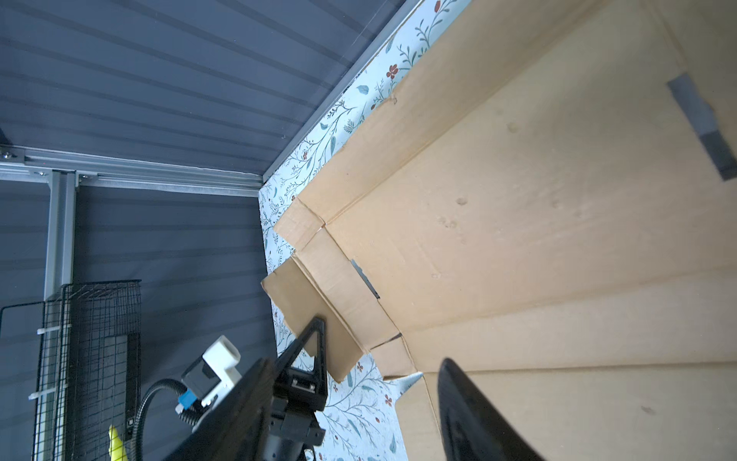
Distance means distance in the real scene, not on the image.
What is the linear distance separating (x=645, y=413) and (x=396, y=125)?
0.267m

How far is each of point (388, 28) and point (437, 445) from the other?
50.7cm

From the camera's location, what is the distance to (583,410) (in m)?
0.203

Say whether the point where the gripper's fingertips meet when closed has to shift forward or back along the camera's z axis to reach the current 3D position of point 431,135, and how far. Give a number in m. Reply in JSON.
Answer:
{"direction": "forward", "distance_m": 0.134}

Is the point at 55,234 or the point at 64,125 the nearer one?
the point at 64,125

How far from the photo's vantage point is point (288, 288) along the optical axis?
0.311 meters

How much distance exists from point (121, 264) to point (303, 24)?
21.56 inches

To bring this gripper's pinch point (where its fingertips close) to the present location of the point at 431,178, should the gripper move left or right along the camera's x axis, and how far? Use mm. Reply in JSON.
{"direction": "right", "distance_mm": 72}

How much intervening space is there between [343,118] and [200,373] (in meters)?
0.373

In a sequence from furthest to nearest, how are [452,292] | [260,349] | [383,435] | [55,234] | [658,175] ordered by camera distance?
[260,349] > [55,234] > [383,435] > [452,292] > [658,175]

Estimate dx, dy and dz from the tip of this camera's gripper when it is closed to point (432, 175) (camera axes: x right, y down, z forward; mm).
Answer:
(73, -93, 146)

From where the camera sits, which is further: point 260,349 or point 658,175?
point 260,349

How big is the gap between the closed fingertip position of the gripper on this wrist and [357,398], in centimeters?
37.5

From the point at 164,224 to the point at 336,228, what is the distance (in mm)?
496

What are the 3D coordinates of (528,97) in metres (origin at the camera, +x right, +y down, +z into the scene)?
(0.130, -0.089, 0.192)

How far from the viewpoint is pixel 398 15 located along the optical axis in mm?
354

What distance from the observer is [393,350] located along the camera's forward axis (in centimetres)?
33.7

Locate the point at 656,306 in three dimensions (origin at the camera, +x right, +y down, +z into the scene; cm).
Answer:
(20.4, 5.2, 17.4)

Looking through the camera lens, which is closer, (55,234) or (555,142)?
(555,142)

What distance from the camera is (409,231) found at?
0.272 meters

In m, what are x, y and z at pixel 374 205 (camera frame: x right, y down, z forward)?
(0.021, -0.019, 0.278)

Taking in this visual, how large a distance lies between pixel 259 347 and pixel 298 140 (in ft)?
1.564

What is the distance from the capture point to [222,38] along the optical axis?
35.2 centimetres

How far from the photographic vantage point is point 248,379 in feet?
0.260

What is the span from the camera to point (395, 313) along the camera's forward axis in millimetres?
321

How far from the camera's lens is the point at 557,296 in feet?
0.698

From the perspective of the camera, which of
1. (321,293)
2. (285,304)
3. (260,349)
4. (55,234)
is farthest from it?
(260,349)
